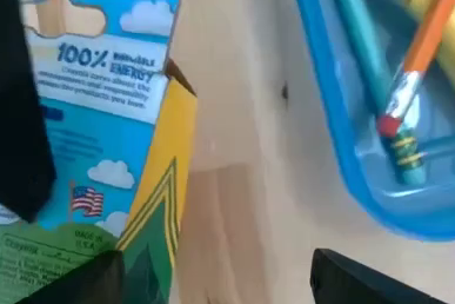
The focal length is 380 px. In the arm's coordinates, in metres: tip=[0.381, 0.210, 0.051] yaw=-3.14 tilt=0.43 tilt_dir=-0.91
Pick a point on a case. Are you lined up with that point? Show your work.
Case: at (414, 216)
Going straight down, the gripper lands at: (242, 242)
Offset right in the image: about 0.065 m
Offset up in the image: about 0.012 m
Image right, in the arm's axes = (cos(yaw), sin(yaw)) = (cos(-3.14), sin(-3.14)) = (-1.000, -0.002)
Image up, in the arm's axes = (-sin(yaw), cos(yaw)) = (0.002, -1.000)
Move = offset right * image right + offset up * image up = 0.065 * (-1.000, -0.002) + 0.012 * (0.002, -1.000) = (-0.065, -0.012) m
Goal = tip + move = (0.381, 0.210) + (-0.065, -0.012) = (0.316, 0.198) m
Length of the move = sqrt((-0.065)^2 + (-0.012)^2) = 0.066 m
Lined up (within 0.02 m)? 0.066 >= 0.02, so no
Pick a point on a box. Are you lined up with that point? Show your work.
Box: at (73, 163)
Going straight down, the gripper lands at: (242, 242)
Offset right in the image: about -0.033 m
Offset up in the image: about 0.027 m
Image right, in the arm's axes = (cos(yaw), sin(yaw)) = (cos(-3.14), sin(-3.14)) = (-1.000, -0.002)
Image up, in the arm's axes = (-sin(yaw), cos(yaw)) = (0.002, -1.000)
Move = offset right * image right + offset up * image up = -0.033 * (-1.000, -0.002) + 0.027 * (0.002, -1.000) = (0.033, -0.027) m
Goal = tip + move = (0.381, 0.210) + (0.033, -0.027) = (0.414, 0.183) m
Length of the move = sqrt(0.033^2 + (-0.027)^2) = 0.043 m
Lined up (within 0.02 m)? 0.043 >= 0.02, so no
